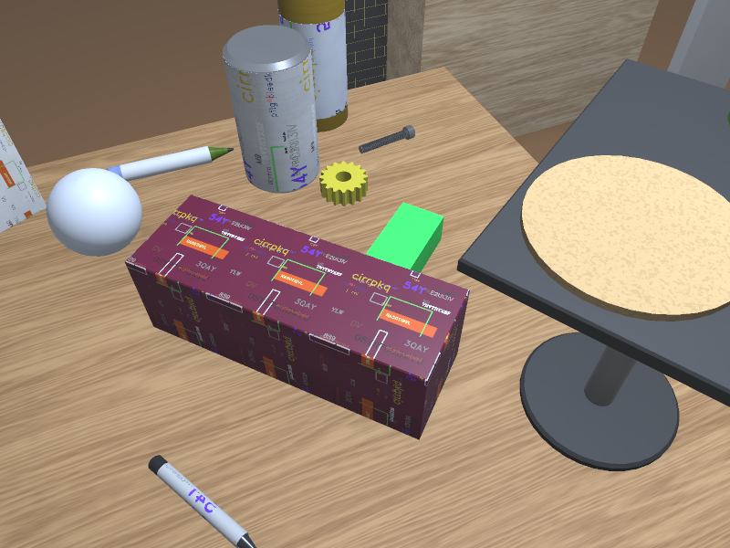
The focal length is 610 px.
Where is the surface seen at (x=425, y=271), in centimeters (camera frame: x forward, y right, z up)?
(46.8, 4.7, 0.2)

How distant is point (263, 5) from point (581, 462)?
7.124 ft

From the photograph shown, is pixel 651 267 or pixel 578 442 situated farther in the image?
pixel 578 442

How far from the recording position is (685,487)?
35.7 cm

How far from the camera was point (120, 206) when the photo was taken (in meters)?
0.445

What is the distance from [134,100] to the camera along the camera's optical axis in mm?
1789

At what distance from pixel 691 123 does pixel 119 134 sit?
5.385 feet

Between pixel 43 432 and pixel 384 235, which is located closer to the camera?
pixel 43 432

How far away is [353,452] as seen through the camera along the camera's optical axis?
1.219 feet

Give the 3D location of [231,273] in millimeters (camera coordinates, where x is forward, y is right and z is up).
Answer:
(374, -82, 0)

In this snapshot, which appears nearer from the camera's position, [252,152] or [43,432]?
[43,432]

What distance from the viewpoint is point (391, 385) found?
344mm

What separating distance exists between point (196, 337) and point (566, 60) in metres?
1.406

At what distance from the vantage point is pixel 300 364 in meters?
0.375

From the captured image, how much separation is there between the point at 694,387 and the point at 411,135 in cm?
40.5

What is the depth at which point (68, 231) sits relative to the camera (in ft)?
1.429

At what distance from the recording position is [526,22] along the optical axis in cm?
139.9

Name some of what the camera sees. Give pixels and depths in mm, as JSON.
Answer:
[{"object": "can", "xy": [274, 106], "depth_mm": 458}, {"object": "bolt", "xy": [389, 139], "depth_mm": 564}, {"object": "block", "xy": [409, 237], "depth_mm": 456}, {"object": "box", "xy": [303, 310], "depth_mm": 355}]
